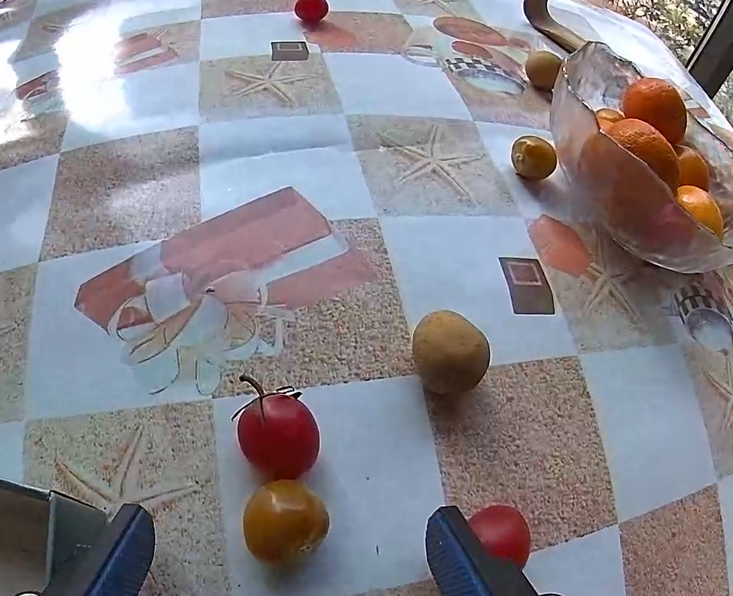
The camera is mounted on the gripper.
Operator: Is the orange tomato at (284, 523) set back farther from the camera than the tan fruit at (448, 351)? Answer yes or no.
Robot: No.
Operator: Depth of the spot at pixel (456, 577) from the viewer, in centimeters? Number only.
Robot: 8.7
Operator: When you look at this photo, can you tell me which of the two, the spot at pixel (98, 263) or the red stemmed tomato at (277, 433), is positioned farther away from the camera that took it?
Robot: spot at pixel (98, 263)
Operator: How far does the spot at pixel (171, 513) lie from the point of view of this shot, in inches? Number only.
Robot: 4.5
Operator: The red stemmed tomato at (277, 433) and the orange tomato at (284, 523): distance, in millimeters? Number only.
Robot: 23
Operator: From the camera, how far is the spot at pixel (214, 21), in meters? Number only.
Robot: 0.247
